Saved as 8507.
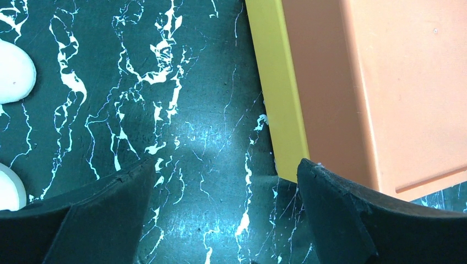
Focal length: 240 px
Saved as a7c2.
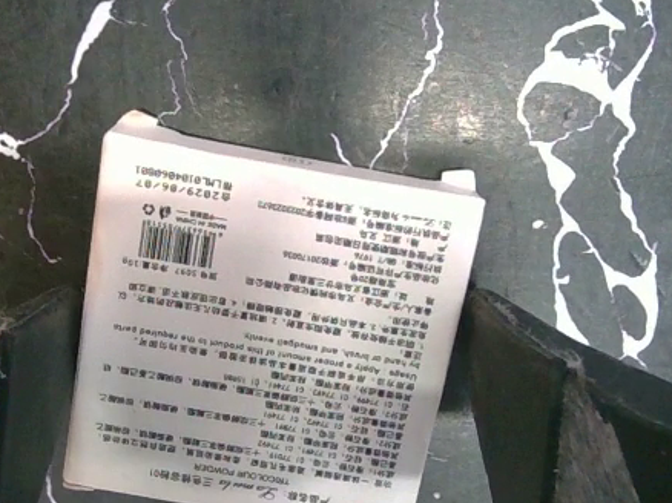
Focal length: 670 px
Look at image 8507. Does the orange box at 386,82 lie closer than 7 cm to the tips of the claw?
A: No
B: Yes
A
